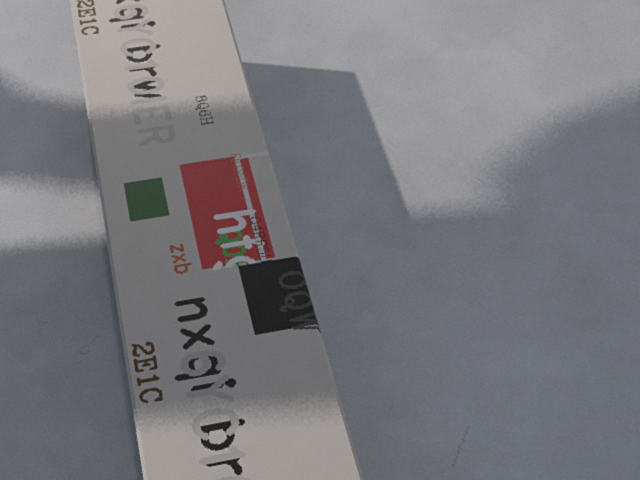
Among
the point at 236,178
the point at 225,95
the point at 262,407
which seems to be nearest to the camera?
the point at 262,407

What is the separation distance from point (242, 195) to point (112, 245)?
0.036 metres

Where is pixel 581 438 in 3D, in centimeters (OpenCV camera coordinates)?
(6.7, 5.0, 30.5)

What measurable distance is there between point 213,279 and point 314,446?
0.053m

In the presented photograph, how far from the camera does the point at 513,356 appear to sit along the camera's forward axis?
1.054 ft

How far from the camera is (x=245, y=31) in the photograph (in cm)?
41.0

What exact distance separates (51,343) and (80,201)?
0.172 feet

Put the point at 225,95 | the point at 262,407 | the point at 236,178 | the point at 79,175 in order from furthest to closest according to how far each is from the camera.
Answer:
the point at 79,175, the point at 225,95, the point at 236,178, the point at 262,407

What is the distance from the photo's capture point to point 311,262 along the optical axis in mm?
342

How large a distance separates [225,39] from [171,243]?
0.262 ft

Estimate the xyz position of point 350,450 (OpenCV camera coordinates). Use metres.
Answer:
(0.007, 0.045, 0.259)

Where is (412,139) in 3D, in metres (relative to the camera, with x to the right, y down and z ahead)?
(0.029, -0.032, 0.376)

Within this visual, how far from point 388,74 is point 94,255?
0.388 feet

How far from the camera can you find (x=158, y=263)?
0.293 metres

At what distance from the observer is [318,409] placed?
0.265 m

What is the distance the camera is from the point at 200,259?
0.964ft

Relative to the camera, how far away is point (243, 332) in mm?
279

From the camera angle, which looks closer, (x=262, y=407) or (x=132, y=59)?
(x=262, y=407)

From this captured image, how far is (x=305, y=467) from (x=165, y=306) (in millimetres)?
55

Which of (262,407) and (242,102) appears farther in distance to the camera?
(242,102)

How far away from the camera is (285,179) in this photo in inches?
14.33

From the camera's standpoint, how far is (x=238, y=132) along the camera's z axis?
1.062ft
